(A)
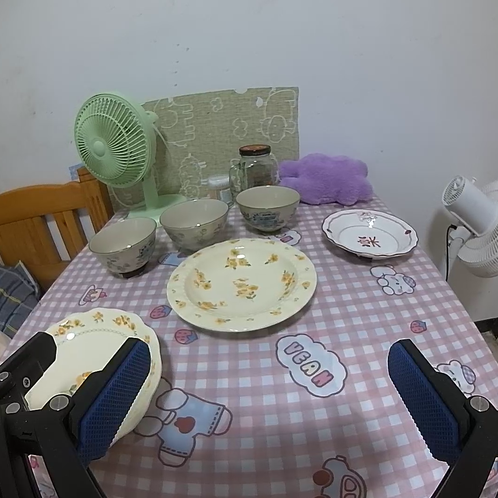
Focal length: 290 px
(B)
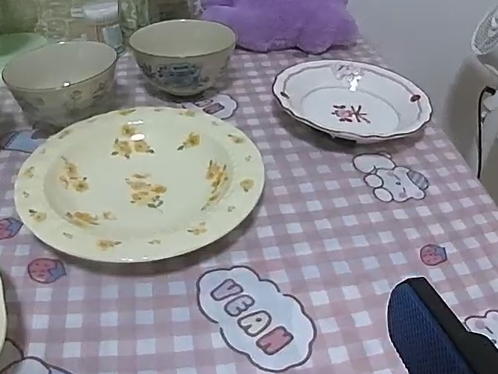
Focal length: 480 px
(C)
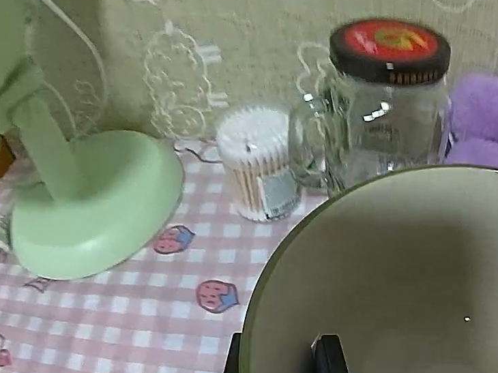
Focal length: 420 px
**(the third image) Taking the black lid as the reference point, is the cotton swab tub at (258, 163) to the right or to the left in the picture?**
left

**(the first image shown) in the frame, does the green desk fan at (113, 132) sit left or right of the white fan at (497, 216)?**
left

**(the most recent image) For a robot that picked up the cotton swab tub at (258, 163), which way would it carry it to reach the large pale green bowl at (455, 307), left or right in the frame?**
right

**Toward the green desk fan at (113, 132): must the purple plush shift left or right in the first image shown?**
left

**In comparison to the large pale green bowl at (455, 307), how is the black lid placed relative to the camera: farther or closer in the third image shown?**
farther

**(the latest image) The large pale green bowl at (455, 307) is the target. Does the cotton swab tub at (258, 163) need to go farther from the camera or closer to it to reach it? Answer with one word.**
closer

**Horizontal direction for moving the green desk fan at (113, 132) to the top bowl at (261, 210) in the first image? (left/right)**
right

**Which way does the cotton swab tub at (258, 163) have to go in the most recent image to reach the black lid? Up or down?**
up

